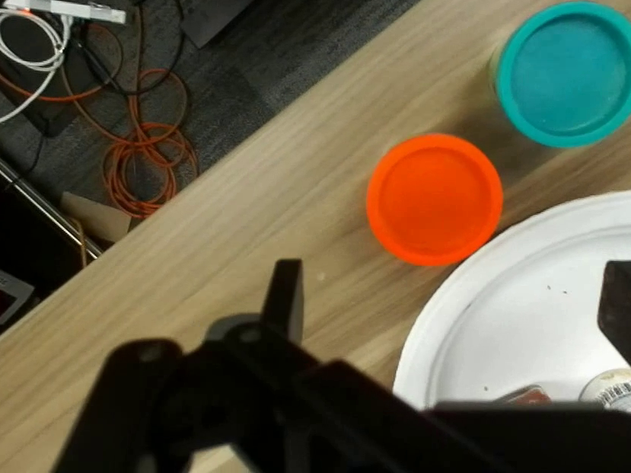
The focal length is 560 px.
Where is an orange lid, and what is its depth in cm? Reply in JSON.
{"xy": [435, 186], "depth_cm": 21.3}
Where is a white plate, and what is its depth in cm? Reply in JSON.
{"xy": [507, 334], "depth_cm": 28.1}
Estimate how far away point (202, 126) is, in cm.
135.4
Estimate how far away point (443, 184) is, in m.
0.213
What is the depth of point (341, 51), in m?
1.290
